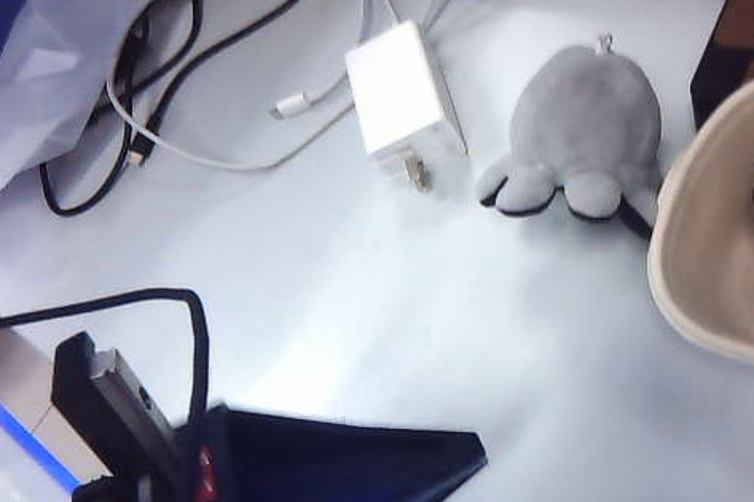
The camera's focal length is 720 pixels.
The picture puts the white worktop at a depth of two hundred ninety-six millimetres.
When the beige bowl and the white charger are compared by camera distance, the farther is the white charger.
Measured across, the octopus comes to fifty-eight millimetres.
